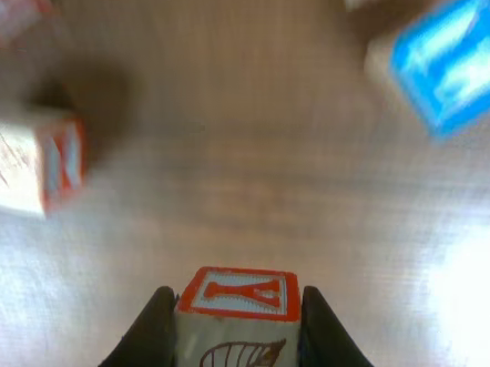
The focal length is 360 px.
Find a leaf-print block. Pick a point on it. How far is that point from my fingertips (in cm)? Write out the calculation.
Where the fingertips would meet: at (235, 307), depth ≈ 9.5 cm
Leaf-print block: at (237, 311), depth ≈ 7.8 cm
Forward = object depth - fingertip depth = 7.8 - 9.5 = -1.7 cm
Right of the fingertips ≈ 0.1 cm
Down from the fingertips ≈ -0.5 cm
Distance = sqrt(forward^2 + right^2 + down^2) = sqrt((-1.7)^2 + 0.1^2 + (-0.5)^2) = 1.8 cm
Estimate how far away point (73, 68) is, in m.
0.146
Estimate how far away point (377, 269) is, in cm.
15.6
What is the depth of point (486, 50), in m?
0.097
